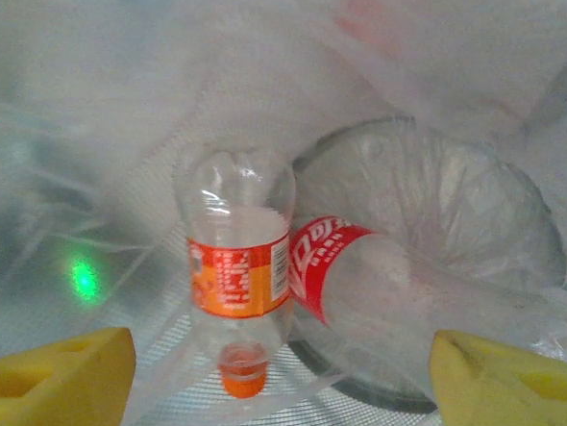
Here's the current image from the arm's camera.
Input: Which is closer: the red-labelled bottle at (x=375, y=281), pixel (x=108, y=424)?
Output: pixel (x=108, y=424)
Input: Find the distance between pixel (x=14, y=44) and the camera. (Unit: inches) Roughly is fine. Digits only.
Output: 19
Input: i need the depth for pixel (x=181, y=153)
(Unit: inches) Roughly is fine. Digits only.
Output: 15
Input: Pixel (x=333, y=418) is how far from the camera? (Unit: inches) Roughly is fine. Digits only.
Output: 13
Input: Now find how far the red-labelled bottle at (x=375, y=281) is from pixel (x=226, y=244). (Unit: inches) Roughly is fine. Digits only.
Output: 3
Input: Distance of pixel (x=226, y=244) from the lens? (Unit: inches) Roughly is fine. Digits only.
Output: 7
